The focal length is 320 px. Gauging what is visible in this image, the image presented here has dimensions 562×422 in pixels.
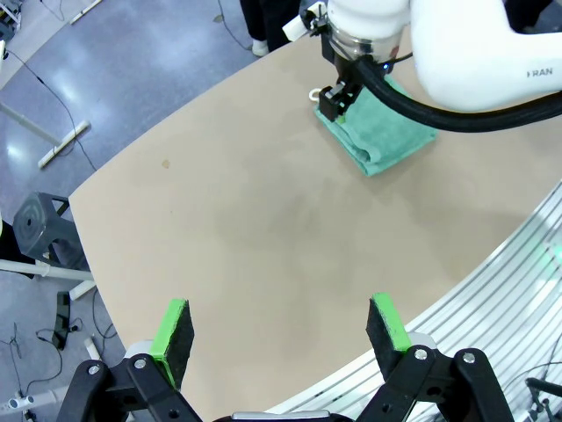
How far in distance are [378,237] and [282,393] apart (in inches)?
12.24

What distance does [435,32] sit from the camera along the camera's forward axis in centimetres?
20.5

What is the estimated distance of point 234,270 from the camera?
0.543 meters

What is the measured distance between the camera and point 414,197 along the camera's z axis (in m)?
0.530

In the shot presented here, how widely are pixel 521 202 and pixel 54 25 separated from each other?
143.73 inches

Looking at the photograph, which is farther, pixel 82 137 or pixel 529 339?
pixel 82 137

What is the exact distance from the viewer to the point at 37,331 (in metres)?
1.483

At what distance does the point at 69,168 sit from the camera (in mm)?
1721

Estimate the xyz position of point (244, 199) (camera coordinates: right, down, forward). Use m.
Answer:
(-0.064, -0.031, 0.571)

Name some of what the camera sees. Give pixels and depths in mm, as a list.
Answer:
- towel (382,132): 565 mm

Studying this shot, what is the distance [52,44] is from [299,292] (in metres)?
3.281

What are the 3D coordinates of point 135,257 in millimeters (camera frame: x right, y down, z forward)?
(-281, 79, 574)

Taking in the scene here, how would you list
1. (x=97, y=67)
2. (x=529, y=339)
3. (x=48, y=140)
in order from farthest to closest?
(x=97, y=67) → (x=48, y=140) → (x=529, y=339)

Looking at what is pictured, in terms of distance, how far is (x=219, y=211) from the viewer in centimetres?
57.2

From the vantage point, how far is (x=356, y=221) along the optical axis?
21.03 inches

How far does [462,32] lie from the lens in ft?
0.617

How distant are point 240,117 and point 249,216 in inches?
8.16
